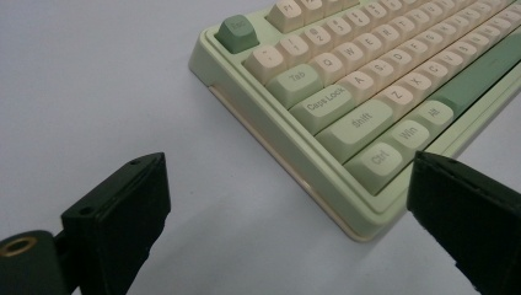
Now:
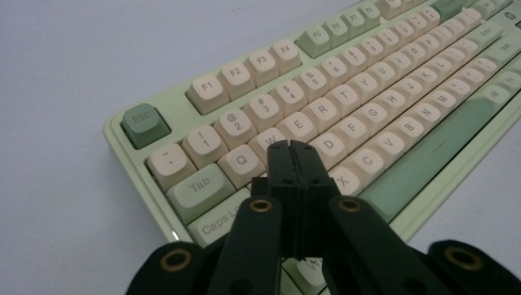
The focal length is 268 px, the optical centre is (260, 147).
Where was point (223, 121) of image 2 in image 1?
[307, 33]
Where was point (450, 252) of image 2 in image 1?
on the gripper
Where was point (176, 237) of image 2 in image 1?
[281, 117]
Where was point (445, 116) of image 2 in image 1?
[494, 43]
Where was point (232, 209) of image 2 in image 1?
[328, 95]
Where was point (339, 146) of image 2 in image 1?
[407, 58]
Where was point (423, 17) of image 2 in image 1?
out of view
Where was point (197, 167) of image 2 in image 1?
[288, 67]
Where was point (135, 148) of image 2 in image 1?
[232, 53]
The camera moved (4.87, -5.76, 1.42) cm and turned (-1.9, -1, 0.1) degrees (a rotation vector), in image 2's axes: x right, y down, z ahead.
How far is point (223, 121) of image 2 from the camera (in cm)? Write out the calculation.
Match in image 1: (307, 33)
Lens distortion: small
With the camera's turn undone = (307, 33) rotated by (1.9, 1, -0.1) degrees = (312, 22)
Parallax in y = 22 - 121 = -99 px
Pixels from centre = 22 - 147 = -125 px
Depth = (focal length × move down - pixels from centre × move ahead) / parallax = (268 × (-5.76) - (-125) × 1.42) / (-99) = (-1543.68 - (-177.5)) / (-99) = -1366.18 / (-99) = 13.8 cm
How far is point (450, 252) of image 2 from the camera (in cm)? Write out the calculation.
Match in image 1: it moves with the camera, so can't triangulate
Depth by eye ≈ 5.6 cm
